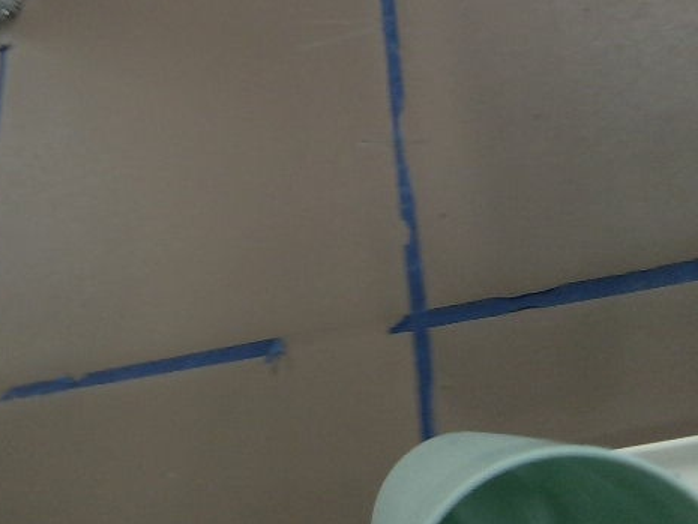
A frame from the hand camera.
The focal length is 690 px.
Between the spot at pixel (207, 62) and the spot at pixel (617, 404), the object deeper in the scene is the spot at pixel (207, 62).
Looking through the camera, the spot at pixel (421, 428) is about 372 mm away.
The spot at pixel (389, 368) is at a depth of 388 mm.
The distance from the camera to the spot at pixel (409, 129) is 418 mm.
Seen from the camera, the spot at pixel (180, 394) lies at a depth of 450 mm.
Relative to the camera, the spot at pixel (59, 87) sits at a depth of 589 mm.
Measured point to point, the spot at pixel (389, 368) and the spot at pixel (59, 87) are 401 mm apart.
